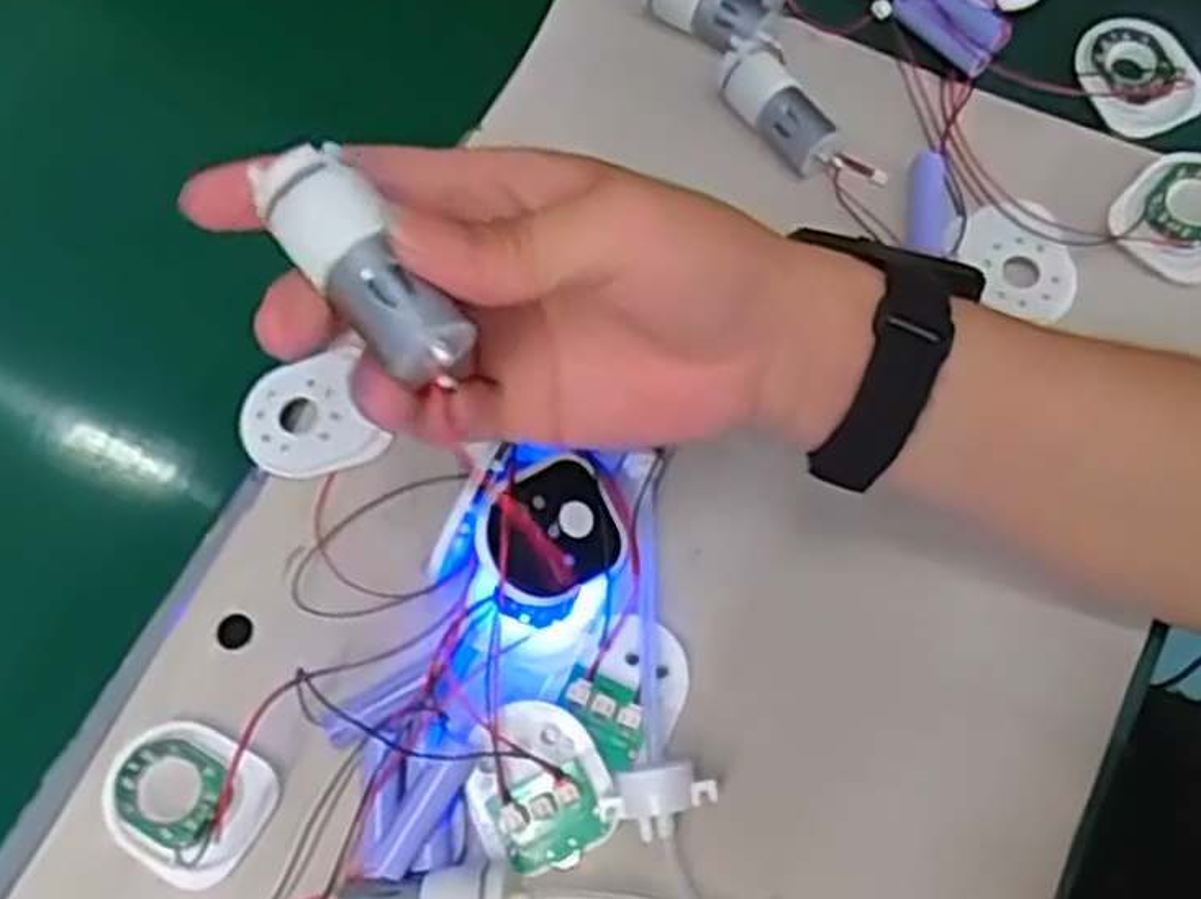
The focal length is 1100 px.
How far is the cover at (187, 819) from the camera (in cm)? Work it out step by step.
Endpoints: (123, 750), (251, 846)
Real size ≈ 5.6 cm
Size in pixels = sqrt((251 - 123)^2 + (846 - 750)^2) = 160 px
Depth = focal length * real size / size in pixels = 1100 * 5.6 / 160 = 38.5 cm
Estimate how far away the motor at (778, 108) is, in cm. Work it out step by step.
Endpoints: (726, 51), (827, 164)
Real size ≈ 6.2 cm
Size in pixels = sqrt((827 - 726)^2 + (164 - 51)^2) = 152 px
Depth = focal length * real size / size in pixels = 1100 * 6.2 / 152 = 44.9 cm
